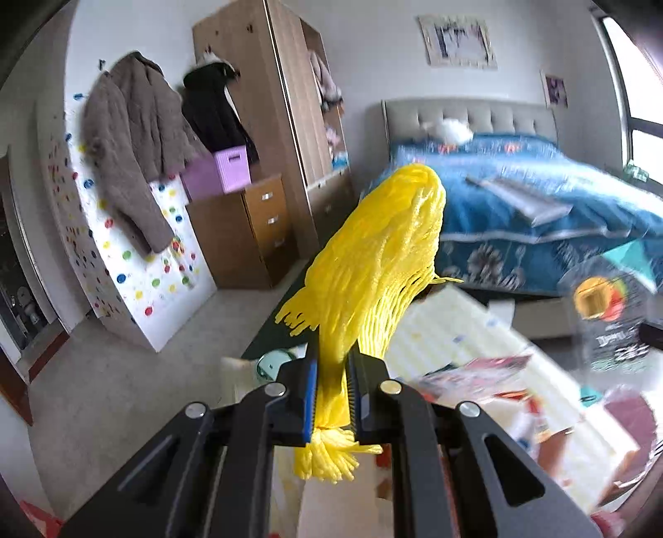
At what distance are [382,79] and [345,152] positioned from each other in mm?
861

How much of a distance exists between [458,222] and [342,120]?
2.229 m

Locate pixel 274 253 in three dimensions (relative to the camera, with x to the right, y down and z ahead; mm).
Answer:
(-318, -150, 1417)

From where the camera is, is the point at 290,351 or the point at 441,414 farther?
the point at 290,351

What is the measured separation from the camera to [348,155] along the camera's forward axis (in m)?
2.311

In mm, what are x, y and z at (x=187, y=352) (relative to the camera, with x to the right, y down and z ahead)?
(-696, 352, 1061)

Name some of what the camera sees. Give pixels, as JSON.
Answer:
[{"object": "yellow foam net sleeve", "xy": [381, 257]}]

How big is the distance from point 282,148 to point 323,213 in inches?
21.53

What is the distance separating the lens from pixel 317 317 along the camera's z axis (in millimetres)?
100

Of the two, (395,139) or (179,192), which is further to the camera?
(395,139)

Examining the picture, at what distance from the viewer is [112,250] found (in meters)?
0.846

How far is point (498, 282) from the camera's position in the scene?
52.4cm

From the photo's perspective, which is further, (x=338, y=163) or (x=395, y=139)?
(x=338, y=163)

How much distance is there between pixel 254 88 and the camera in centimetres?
113.4

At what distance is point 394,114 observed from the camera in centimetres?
190.8

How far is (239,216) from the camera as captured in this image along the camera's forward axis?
47.58 inches

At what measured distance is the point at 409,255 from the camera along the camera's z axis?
3.97 inches

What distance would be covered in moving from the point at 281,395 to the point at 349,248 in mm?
58
